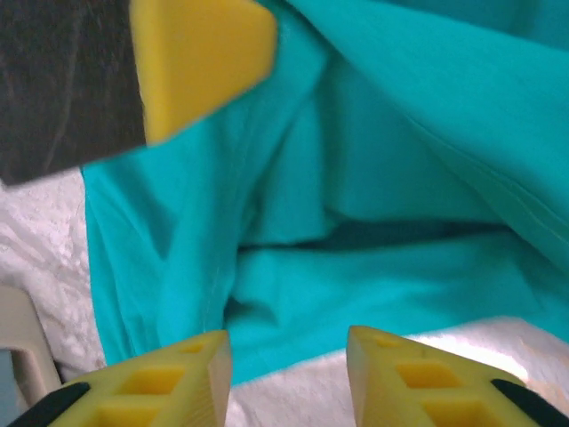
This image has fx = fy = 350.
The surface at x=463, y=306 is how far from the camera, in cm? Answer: Maybe 14.6 cm.
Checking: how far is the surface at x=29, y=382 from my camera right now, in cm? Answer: Somewhere near 25.0 cm.
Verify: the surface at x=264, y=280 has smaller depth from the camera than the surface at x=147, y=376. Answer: No.
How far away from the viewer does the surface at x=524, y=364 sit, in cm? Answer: It's about 15.8 cm away.
